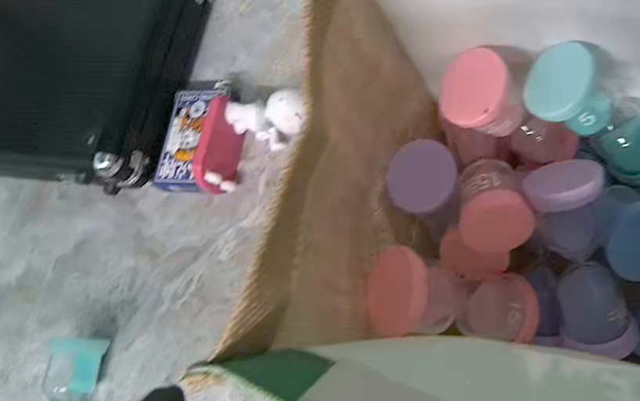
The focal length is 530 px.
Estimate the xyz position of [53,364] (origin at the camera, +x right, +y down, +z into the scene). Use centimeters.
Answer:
(-21.5, 12.1, 50.3)

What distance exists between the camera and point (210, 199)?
0.494 m

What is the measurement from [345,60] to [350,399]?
133 mm

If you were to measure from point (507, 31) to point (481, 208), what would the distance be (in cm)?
9.1

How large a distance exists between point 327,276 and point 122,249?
1.049ft

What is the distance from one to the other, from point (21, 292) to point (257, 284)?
425mm

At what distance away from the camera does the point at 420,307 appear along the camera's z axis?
26.8cm

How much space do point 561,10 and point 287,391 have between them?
0.189 m

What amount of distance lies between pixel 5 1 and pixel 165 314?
1.185 feet

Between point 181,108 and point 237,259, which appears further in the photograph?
point 181,108

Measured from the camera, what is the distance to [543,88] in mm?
266

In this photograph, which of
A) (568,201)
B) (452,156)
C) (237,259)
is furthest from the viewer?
(237,259)

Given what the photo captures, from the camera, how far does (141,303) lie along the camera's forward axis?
19.42 inches

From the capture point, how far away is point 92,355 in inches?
19.42

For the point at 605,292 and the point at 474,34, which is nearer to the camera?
the point at 474,34

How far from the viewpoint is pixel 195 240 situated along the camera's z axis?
0.489 metres

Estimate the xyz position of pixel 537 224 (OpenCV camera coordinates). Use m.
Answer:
(0.122, 0.012, 0.285)

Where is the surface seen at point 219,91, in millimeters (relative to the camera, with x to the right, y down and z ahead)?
(-90, -97, 503)

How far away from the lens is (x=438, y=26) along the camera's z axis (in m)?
0.254

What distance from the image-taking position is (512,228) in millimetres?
287

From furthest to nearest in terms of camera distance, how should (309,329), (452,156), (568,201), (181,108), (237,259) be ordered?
(181,108) → (237,259) → (452,156) → (568,201) → (309,329)

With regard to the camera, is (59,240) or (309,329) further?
(59,240)

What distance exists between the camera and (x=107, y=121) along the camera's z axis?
1.614 feet
